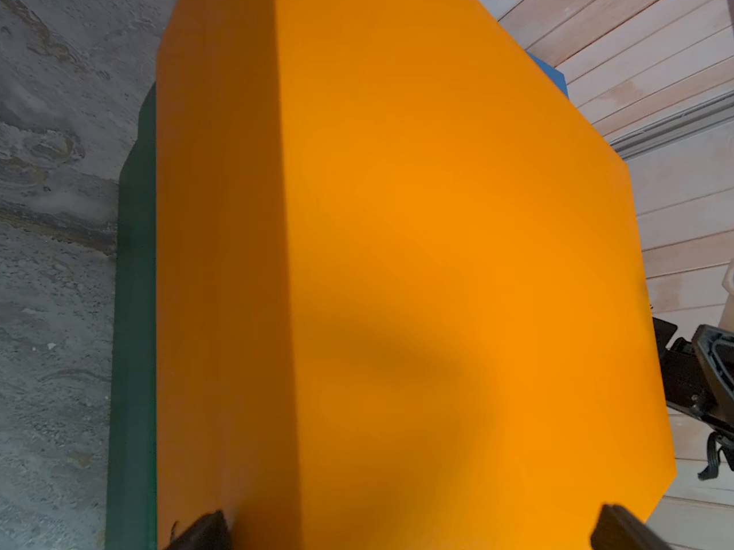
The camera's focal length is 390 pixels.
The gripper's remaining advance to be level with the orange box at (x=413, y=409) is 14 mm.
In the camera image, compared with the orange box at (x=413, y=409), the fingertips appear lower.
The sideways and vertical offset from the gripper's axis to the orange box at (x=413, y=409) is 1 mm to the left and 22 mm up.
